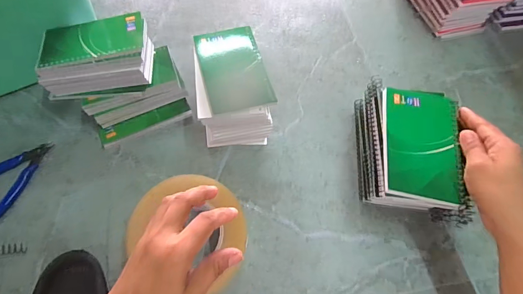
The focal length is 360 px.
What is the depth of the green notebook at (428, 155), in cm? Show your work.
Edges: (424, 91), (427, 202)
True size: about 12.4 cm
Size in the image = sqrt((427 - 424)^2 + (202 - 91)^2) = 111 px
Distance from the camera = focal length * true size / size in the image = 360 * 12.4 / 111 = 40.2 cm
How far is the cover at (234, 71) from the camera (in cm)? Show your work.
Edges: (222, 30), (245, 110)
True size: about 10.7 cm
Size in the image = sqrt((245 - 222)^2 + (110 - 30)^2) = 83 px
Distance from the camera = focal length * true size / size in the image = 360 * 10.7 / 83 = 46.4 cm
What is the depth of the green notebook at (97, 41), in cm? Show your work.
Edges: (39, 52), (145, 31)
True size: about 13.9 cm
Size in the image = sqrt((145 - 39)^2 + (52 - 31)^2) = 108 px
Distance from the camera = focal length * true size / size in the image = 360 * 13.9 / 108 = 46.3 cm
